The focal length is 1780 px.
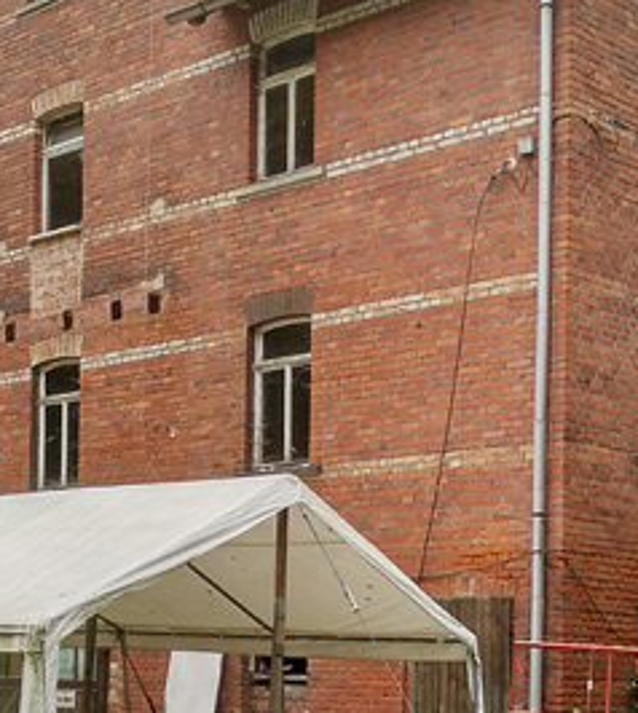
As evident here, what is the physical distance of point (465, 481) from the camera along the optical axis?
1605cm

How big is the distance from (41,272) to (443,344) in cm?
642

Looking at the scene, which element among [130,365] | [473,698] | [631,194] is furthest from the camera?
[130,365]

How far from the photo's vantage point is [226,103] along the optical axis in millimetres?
18860

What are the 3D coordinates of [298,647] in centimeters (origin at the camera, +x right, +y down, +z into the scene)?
(-17, 239, 1470)

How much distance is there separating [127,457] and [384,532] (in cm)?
395

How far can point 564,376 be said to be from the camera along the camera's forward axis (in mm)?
15500

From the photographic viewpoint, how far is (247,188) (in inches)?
722

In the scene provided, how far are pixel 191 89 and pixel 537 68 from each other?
4.72 meters

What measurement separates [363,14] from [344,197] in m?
1.83

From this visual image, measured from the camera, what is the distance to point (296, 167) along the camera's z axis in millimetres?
18200

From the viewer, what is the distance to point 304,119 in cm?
1834

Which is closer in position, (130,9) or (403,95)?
(403,95)

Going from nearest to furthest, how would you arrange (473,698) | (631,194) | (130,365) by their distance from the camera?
(473,698), (631,194), (130,365)

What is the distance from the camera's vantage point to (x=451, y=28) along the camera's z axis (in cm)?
1680

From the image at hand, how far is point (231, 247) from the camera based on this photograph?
18.5 m

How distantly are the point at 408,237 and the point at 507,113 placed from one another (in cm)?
154

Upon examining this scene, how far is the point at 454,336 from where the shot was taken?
1629cm

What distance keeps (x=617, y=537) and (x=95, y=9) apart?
9.04 m

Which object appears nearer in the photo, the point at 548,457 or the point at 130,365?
the point at 548,457

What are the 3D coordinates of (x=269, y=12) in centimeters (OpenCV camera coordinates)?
(-52, -358, 1840)

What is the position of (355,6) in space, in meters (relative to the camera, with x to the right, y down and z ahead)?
(0.36, -3.48, 17.60)
